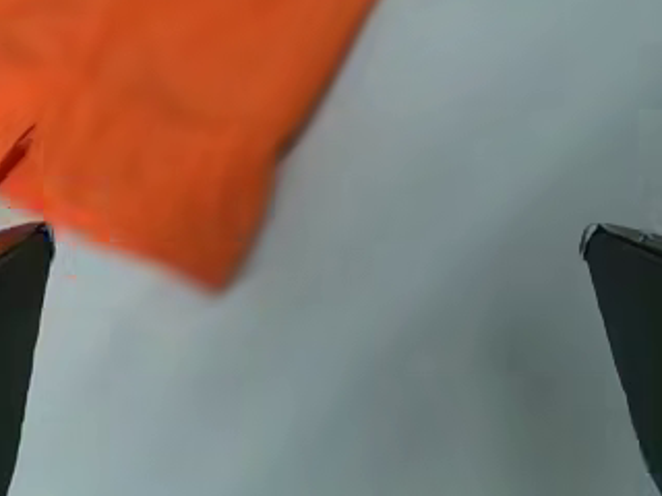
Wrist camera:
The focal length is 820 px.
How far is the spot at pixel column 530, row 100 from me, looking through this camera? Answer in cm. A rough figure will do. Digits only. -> 15
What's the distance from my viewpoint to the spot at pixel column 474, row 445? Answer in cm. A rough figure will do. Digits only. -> 14
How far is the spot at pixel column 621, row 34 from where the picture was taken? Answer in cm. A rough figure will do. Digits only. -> 15
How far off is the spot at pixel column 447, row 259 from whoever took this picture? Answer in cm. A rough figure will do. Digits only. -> 15
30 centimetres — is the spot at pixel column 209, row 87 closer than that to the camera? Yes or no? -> Yes
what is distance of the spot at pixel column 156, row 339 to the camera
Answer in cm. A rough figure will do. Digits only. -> 15
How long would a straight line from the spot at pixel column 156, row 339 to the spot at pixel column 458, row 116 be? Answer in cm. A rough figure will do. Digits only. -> 7
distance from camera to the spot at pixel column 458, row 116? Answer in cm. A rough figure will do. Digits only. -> 15
